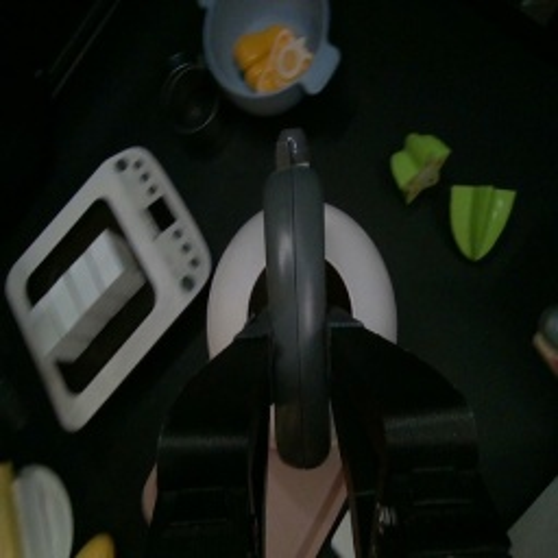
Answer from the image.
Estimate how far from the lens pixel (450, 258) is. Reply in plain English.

Its depth is about 32.2 centimetres.

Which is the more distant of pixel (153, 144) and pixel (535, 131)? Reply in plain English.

Pixel (153, 144) is more distant.

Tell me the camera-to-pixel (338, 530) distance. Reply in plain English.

Pixel (338, 530) sits about 30.0 centimetres away.

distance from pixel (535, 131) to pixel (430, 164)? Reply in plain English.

Close to 10.8 centimetres.

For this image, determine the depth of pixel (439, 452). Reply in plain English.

The camera is 7.1 centimetres from pixel (439, 452).

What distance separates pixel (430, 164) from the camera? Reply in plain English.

Looks like 31.8 centimetres.

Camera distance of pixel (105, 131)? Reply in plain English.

45.5 centimetres, roughly.

